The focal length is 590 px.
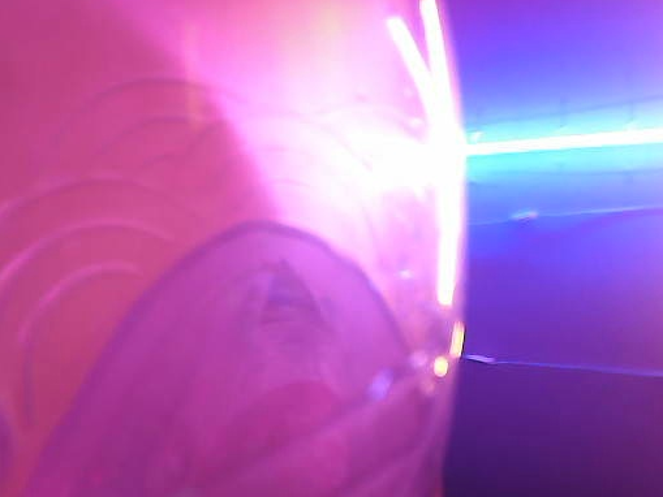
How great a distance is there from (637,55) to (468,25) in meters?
0.467

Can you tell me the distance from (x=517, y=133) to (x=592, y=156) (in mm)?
207

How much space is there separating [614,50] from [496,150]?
0.392 meters

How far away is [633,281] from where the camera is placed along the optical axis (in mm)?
1593

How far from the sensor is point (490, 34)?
5.696ft

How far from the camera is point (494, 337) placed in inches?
68.58

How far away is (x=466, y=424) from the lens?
69.95 inches

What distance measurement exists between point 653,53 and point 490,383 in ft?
3.260

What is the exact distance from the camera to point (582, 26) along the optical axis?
5.363 feet

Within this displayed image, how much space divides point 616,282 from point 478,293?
1.190 ft

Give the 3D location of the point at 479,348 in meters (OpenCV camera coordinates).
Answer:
(0.435, 0.292, 1.759)

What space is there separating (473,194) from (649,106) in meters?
0.502

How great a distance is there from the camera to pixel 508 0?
1714 mm

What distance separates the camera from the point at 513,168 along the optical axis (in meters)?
1.716

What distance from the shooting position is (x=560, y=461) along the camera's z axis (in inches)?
65.67

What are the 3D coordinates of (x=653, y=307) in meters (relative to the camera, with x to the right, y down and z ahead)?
(0.837, 0.154, 1.574)

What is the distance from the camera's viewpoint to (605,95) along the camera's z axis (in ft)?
5.295

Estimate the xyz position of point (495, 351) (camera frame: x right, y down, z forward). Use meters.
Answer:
(0.475, 0.300, 1.740)
